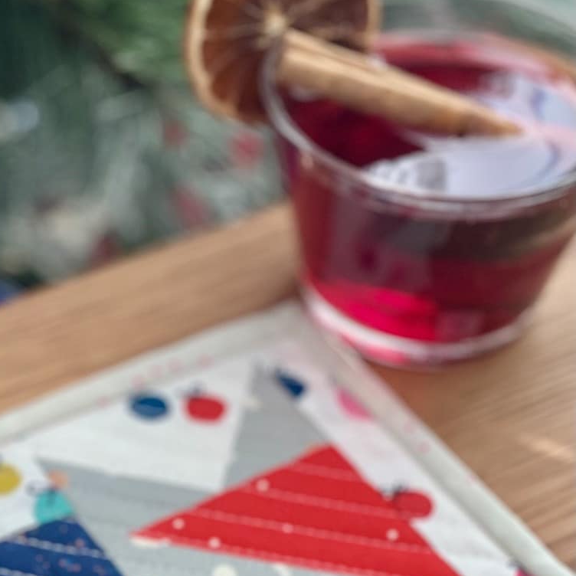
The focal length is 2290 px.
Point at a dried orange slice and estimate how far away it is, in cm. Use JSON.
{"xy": [274, 5], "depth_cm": 64.2}
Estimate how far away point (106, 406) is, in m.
0.65
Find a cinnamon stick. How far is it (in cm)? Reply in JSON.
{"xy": [387, 92], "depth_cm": 62.5}
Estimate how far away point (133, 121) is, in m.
0.76
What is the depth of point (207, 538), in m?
0.61
